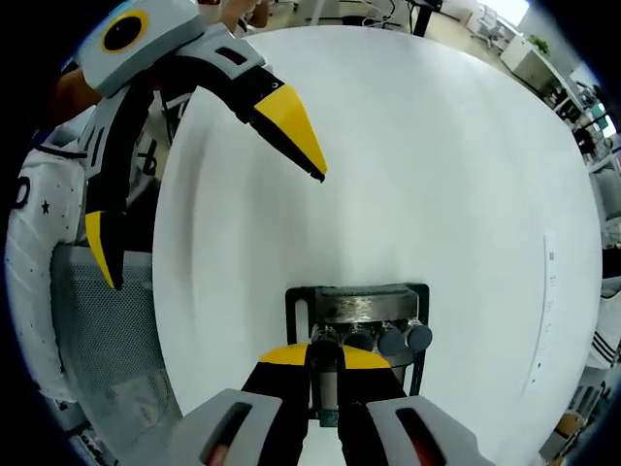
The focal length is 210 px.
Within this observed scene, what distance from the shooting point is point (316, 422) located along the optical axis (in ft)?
0.571

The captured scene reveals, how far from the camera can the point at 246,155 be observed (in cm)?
20.6

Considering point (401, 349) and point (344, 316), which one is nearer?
point (401, 349)

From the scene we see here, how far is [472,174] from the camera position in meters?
0.194

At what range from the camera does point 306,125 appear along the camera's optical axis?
0.082 m

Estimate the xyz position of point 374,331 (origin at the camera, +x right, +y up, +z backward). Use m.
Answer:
(0.038, -0.060, -0.135)

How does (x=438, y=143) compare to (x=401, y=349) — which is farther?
(x=438, y=143)

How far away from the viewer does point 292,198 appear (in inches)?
7.82

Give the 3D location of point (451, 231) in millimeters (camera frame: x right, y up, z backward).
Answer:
(141, 16, -189)

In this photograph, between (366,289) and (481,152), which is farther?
(481,152)

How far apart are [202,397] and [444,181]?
0.401m

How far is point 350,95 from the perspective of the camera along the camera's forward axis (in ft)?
0.691

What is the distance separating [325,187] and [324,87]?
6.05 inches

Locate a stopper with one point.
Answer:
(325, 362)

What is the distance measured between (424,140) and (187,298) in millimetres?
333

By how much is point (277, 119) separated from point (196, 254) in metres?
0.180

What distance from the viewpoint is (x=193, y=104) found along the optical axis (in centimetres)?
22.4

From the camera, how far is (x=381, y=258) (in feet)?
0.621
